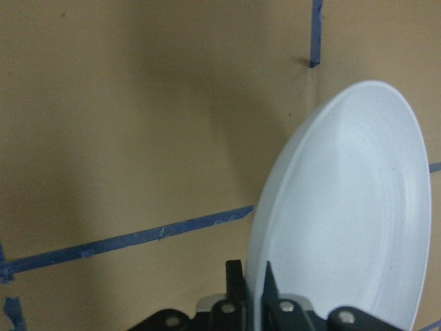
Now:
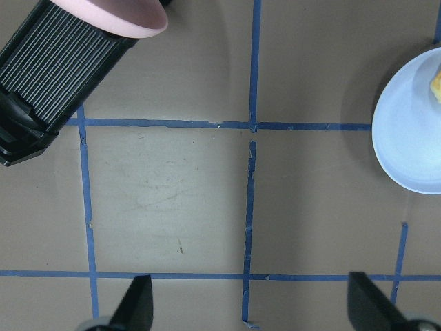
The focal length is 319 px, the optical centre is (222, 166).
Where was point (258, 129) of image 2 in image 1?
[15, 274]
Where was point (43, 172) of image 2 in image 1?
out of view
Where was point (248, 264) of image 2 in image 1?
out of view
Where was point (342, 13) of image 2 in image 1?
[147, 21]
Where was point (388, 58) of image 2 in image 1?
[245, 99]
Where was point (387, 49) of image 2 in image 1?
[241, 85]
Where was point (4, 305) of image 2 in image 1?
out of view
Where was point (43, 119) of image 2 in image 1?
out of view
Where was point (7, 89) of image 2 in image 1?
out of view
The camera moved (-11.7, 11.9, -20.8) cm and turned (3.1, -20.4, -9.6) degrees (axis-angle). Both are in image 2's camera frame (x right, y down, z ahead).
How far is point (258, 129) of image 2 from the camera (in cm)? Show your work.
In image 1: (15, 274)
Lens distortion: small
Corrected for the turn = (15, 274) rotated by (-3.1, 20.4, 9.6) degrees = (135, 253)
Parallax in y = 253 - 129 = 124 px
Pixels from centre = 253 - 166 = 87 px
Depth = (focal length × move down - pixels from centre × move ahead) / parallax = (319 × 11.9 - 87 × (-20.8)) / 124 = (3796.1 - (-1809.6)) / 124 = 5605.7 / 124 = 45.2 cm
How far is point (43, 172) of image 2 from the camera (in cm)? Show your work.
In image 1: out of view, so can't triangulate
Estimated depth ≈ 46.1 cm
